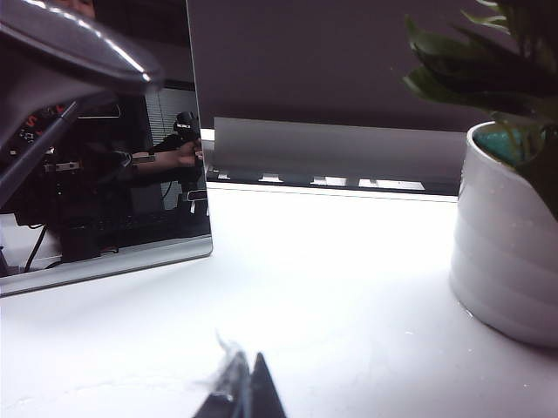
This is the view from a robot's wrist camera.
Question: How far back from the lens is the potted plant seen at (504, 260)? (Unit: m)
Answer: Approximately 0.276m.

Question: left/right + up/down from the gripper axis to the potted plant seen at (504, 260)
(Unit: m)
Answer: 0.159m right and 0.085m down.

